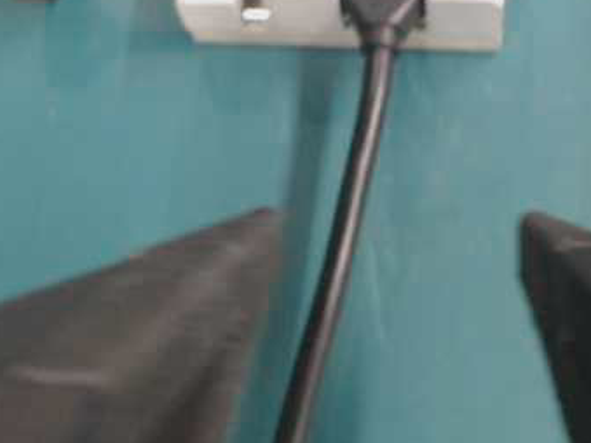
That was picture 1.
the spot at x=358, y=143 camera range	20.5 centimetres
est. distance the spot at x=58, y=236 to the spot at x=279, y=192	4.5 centimetres
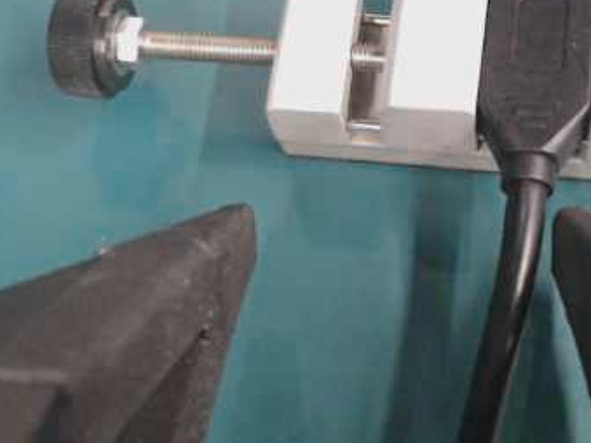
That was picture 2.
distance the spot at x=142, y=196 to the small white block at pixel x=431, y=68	5.5 centimetres
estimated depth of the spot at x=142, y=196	18.9 centimetres
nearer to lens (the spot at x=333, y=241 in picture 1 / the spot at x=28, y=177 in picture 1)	the spot at x=333, y=241 in picture 1
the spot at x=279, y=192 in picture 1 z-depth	22.5 centimetres
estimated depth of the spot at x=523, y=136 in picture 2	16.2 centimetres
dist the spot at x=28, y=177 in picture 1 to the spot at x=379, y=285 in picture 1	7.6 centimetres
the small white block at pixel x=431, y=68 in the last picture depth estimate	16.7 centimetres
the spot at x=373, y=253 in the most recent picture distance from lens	18.1 centimetres
